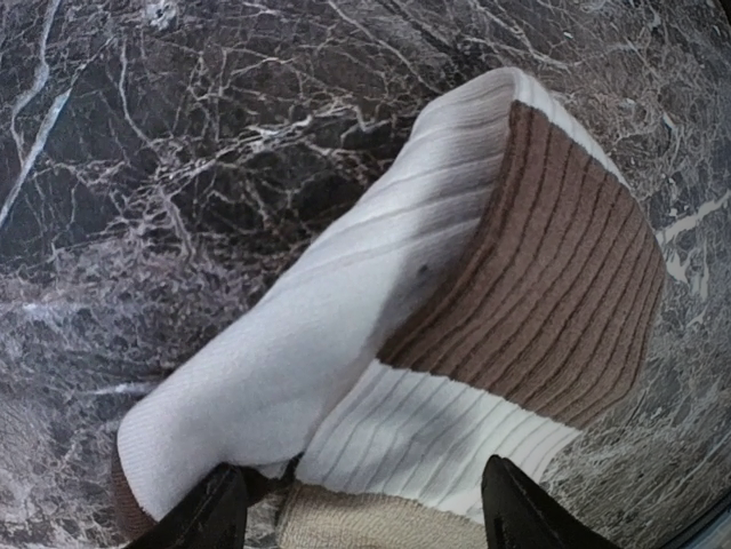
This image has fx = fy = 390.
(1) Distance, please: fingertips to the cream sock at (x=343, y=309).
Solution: approx. 1.9 in
